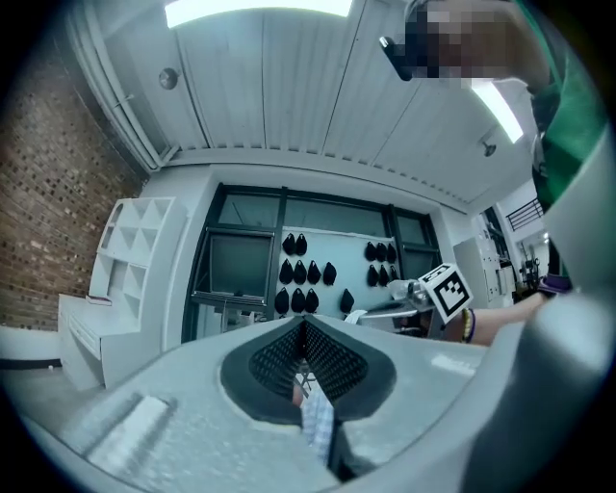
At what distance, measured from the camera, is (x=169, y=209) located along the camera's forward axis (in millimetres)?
991

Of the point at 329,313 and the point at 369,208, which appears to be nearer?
the point at 329,313

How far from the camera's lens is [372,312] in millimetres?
234

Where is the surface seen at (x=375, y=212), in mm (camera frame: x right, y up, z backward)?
(1204, 492, -2244)

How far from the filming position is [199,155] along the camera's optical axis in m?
1.558

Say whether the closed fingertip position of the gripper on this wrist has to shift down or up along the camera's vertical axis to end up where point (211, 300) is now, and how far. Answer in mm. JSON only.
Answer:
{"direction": "down", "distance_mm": 571}

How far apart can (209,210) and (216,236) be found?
0.354 metres

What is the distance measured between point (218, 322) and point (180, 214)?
1282mm

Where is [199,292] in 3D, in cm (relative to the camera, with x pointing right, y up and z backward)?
(-112.2, -54.8, -133.6)

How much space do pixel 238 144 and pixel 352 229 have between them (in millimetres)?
1959

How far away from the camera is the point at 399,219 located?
2261mm

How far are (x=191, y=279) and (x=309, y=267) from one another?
1347mm

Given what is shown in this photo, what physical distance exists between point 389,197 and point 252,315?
2487 millimetres

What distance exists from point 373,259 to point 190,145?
298.0 centimetres

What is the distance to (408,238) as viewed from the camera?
2161 mm

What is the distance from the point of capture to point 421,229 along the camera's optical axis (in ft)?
7.494

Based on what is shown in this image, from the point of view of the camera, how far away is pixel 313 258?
173.7 cm

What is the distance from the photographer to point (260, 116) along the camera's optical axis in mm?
1259

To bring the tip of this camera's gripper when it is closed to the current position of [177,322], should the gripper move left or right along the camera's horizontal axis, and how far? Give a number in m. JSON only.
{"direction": "left", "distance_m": 1.264}

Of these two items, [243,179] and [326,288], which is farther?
[243,179]

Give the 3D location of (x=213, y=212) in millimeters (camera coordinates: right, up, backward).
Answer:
(-1186, 389, -1719)

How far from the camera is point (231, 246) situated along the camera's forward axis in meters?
1.711

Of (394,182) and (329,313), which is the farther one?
(394,182)

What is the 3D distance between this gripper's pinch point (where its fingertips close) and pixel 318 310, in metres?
1.596

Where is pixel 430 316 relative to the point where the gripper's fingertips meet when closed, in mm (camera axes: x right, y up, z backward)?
(188, -61, -56)
